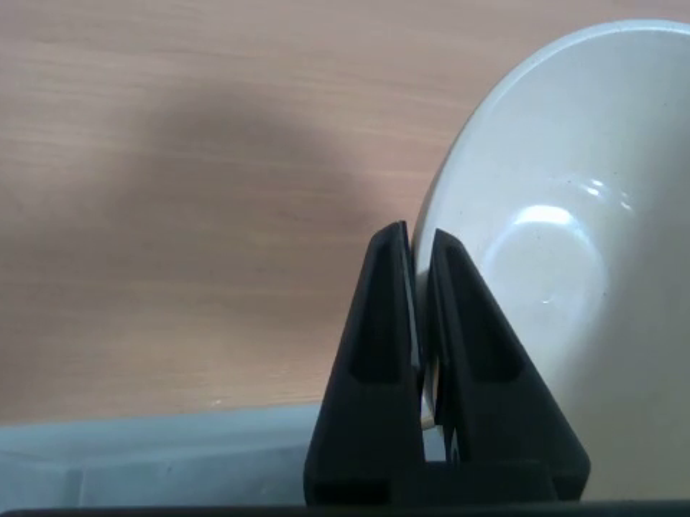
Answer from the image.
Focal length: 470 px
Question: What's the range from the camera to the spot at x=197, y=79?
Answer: About 301 mm.

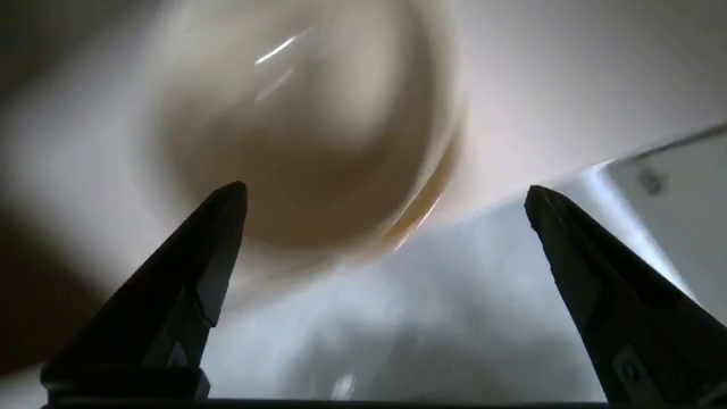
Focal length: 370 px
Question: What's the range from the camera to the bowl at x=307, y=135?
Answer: About 263 mm.

